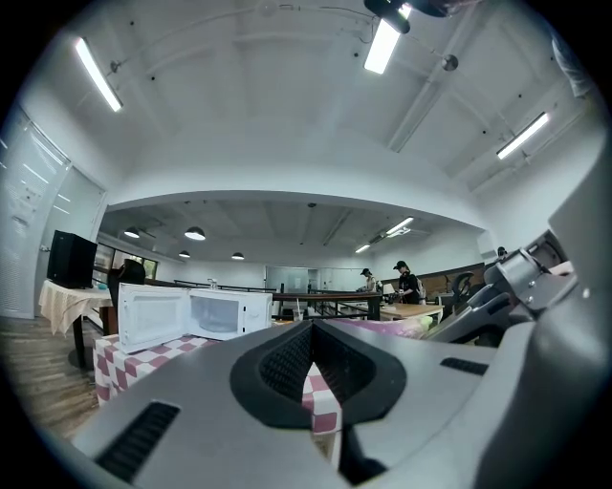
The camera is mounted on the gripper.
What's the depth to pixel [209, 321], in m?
0.73 m
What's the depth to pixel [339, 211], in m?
3.69 m
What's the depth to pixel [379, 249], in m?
5.27 m
